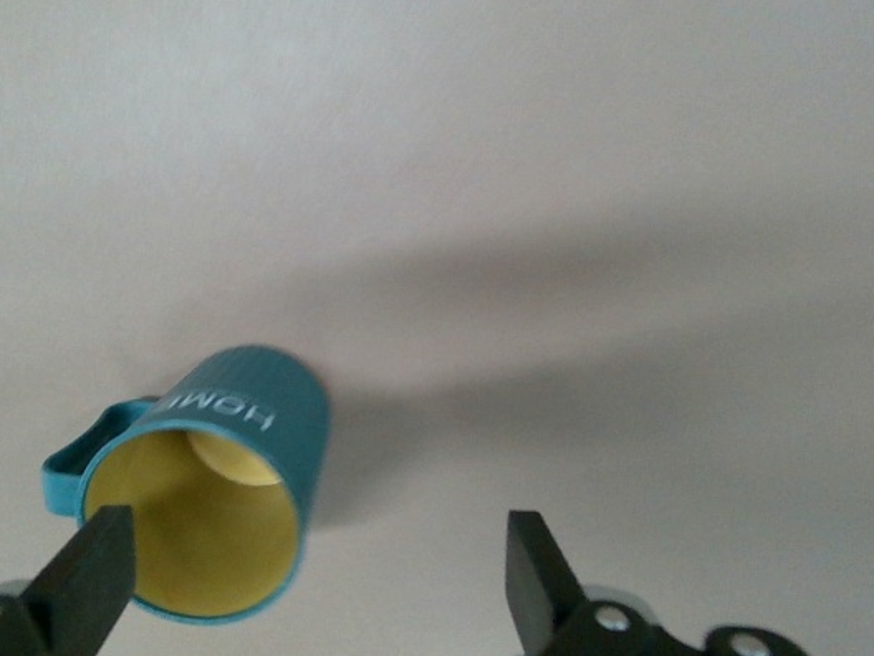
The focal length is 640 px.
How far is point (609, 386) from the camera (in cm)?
30.0
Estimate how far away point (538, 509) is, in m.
0.316
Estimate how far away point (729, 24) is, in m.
0.262
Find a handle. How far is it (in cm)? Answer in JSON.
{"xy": [60, 472], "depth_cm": 26.4}
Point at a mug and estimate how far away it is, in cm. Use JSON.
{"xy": [211, 461], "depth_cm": 30.6}
